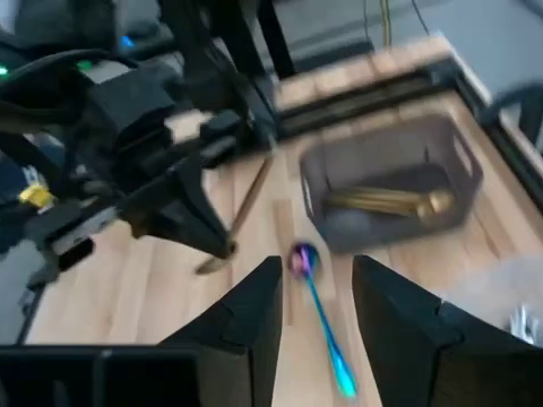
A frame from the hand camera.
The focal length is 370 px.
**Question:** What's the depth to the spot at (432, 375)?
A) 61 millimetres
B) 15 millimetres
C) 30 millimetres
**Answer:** A

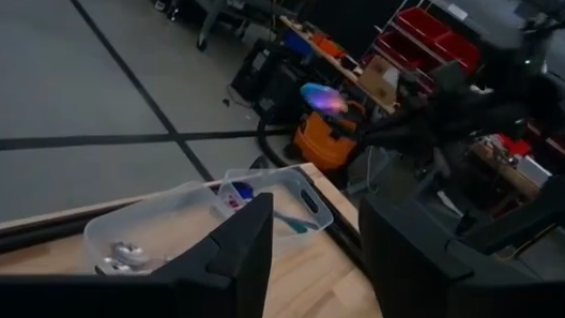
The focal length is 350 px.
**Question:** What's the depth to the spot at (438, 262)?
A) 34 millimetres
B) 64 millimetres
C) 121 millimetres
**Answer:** B

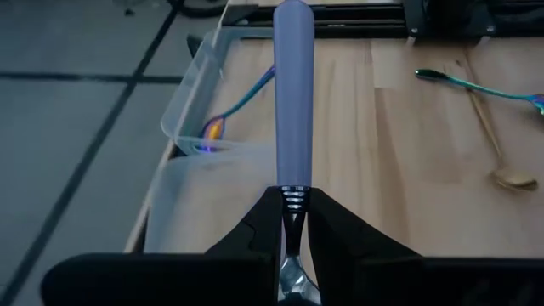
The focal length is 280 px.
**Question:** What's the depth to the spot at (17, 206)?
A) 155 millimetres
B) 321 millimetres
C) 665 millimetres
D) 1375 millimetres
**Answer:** D

